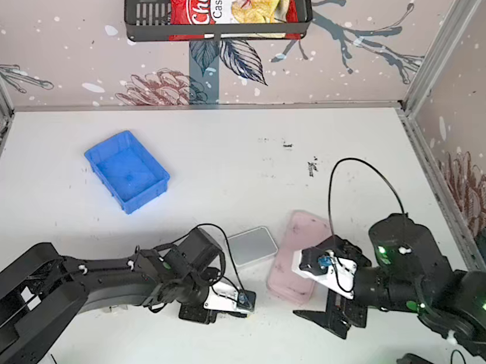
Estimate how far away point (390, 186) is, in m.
0.492
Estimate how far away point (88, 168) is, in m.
1.083
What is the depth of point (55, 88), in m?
1.225
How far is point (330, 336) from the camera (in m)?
0.844
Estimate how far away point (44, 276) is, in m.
0.515
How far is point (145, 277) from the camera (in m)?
0.612
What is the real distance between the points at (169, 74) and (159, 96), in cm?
8.0
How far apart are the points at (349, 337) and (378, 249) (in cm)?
39.3
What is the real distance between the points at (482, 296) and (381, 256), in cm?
10.9
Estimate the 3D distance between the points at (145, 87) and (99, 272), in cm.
76.5
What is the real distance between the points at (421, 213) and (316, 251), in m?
0.550
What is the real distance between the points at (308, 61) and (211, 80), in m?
0.274
